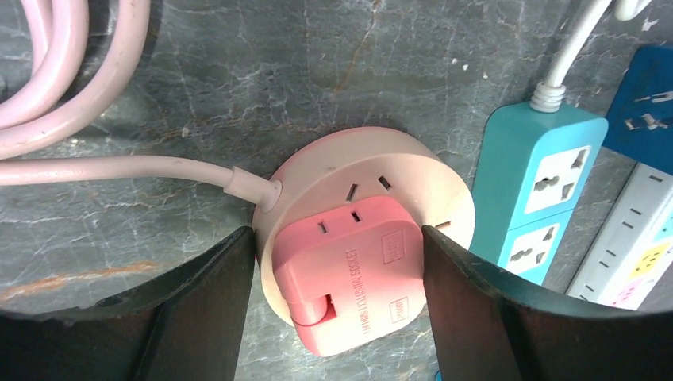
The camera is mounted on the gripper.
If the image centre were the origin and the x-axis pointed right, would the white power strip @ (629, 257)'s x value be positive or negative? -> Positive
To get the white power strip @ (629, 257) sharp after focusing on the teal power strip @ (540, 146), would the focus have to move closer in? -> No
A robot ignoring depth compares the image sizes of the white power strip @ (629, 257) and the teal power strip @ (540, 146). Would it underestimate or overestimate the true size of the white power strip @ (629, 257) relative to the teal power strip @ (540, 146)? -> Underestimate
